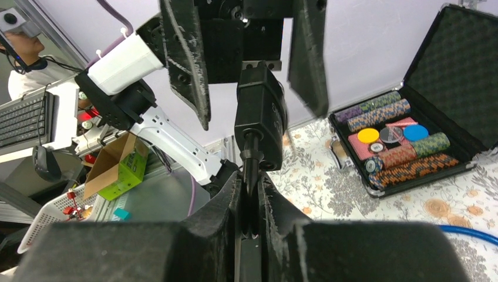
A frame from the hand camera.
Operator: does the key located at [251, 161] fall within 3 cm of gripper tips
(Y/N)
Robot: Y
